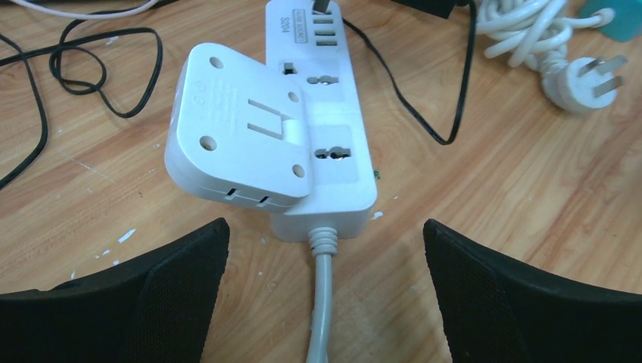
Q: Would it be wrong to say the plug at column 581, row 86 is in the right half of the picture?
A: No
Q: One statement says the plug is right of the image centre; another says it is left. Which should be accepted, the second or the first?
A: The first
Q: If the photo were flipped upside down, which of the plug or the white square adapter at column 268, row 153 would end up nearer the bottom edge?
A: The plug
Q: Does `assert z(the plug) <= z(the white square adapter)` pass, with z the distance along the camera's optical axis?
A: No
